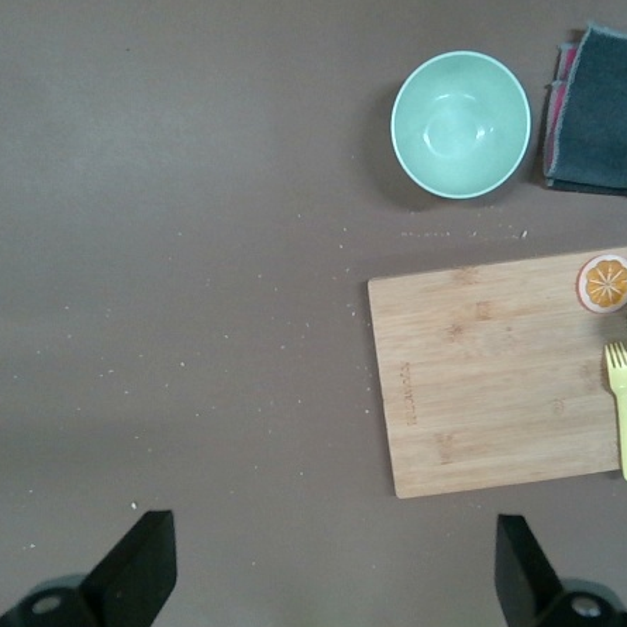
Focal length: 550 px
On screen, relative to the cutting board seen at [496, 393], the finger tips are lower.
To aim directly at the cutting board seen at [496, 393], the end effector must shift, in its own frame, down.
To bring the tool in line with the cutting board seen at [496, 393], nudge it right.
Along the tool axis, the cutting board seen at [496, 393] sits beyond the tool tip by 39 centimeters.
